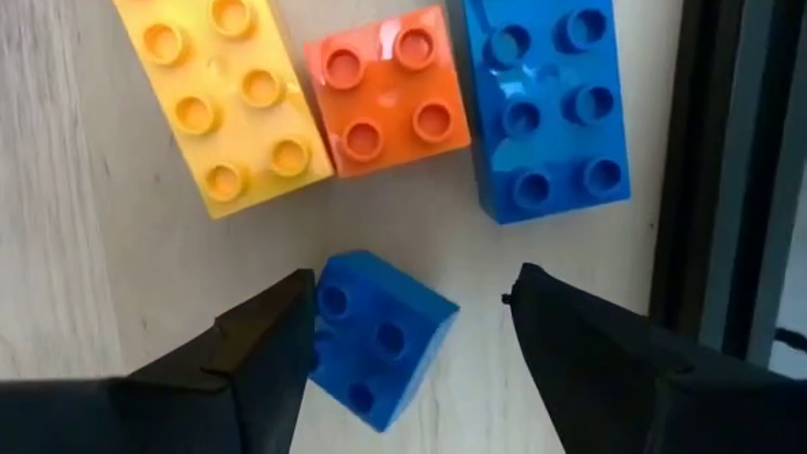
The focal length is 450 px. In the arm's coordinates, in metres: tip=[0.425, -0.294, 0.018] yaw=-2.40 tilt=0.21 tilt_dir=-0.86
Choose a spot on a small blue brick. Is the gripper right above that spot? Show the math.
Small blue brick: at (376, 334)
Spot straight below the gripper: (413, 286)
Offset right in the picture ≈ -0.010 m
Offset up in the picture ≈ -0.009 m
Picture right, in the arm's axes = (cos(yaw), sin(yaw)) = (cos(-2.40), sin(-2.40)) = (-0.737, -0.675)
Picture up, in the arm's axes = (-sin(yaw), cos(yaw)) = (0.675, -0.737)
Move = offset right · picture right + offset up · picture up = -0.010 · (-0.737, -0.675) + (-0.009) · (0.675, -0.737) = (0.001, 0.013) m
New position = tip + move = (0.425, -0.294) + (0.001, 0.013) = (0.426, -0.281) m
Length of the move = √(0.001² + 0.013²) = 0.013 m
Lined up (within 0.02 m)? 0.013 < 0.02, so yes
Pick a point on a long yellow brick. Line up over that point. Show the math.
Long yellow brick: at (211, 85)
Spot straight below the gripper: (413, 286)
Offset right in the picture ≈ -0.045 m
Offset up in the picture ≈ 0.047 m
Picture right, in the arm's axes = (cos(yaw), sin(yaw)) = (cos(-2.40), sin(-2.40)) = (-0.737, -0.675)
Picture up, in the arm's axes = (-sin(yaw), cos(yaw)) = (0.675, -0.737)
Move = offset right · picture right + offset up · picture up = -0.045 · (-0.737, -0.675) + 0.047 · (0.675, -0.737) = (0.065, -0.004) m
New position = tip + move = (0.425, -0.294) + (0.065, -0.004) = (0.490, -0.298) m
Length of the move = √(0.065² + (-0.004)²) = 0.065 m
Lined up to begin with (within 0.02 m)? 0.065 ≥ 0.02, so no
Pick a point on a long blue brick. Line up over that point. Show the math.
Long blue brick: at (542, 85)
Spot straight below the gripper: (413, 286)
Offset right in the picture ≈ 0.026 m
Offset up in the picture ≈ 0.047 m
Picture right, in the arm's axes = (cos(yaw), sin(yaw)) = (cos(-2.40), sin(-2.40)) = (-0.737, -0.675)
Picture up, in the arm's axes = (-sin(yaw), cos(yaw)) = (0.675, -0.737)
Move = offset right · picture right + offset up · picture up = 0.026 · (-0.737, -0.675) + 0.047 · (0.675, -0.737) = (0.013, -0.052) m
New position = tip + move = (0.425, -0.294) + (0.013, -0.052) = (0.438, -0.346) m
Length of the move = √(0.013² + (-0.052)²) = 0.054 m
Lined up to begin with (within 0.02 m)? 0.054 ≥ 0.02, so no
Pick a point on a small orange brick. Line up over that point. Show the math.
Small orange brick: at (390, 88)
Spot straight below the gripper: (413, 286)
Offset right in the picture ≈ -0.007 m
Offset up in the picture ≈ 0.046 m
Picture right, in the arm's axes = (cos(yaw), sin(yaw)) = (cos(-2.40), sin(-2.40)) = (-0.737, -0.675)
Picture up, in the arm's axes = (-sin(yaw), cos(yaw)) = (0.675, -0.737)
Move = offset right · picture right + offset up · picture up = -0.007 · (-0.737, -0.675) + 0.046 · (0.675, -0.737) = (0.036, -0.029) m
New position = tip + move = (0.425, -0.294) + (0.036, -0.029) = (0.461, -0.323) m
Length of the move = √(0.036² + (-0.029)²) = 0.046 m
Lined up to begin with (within 0.02 m)? 0.046 ≥ 0.02, so no
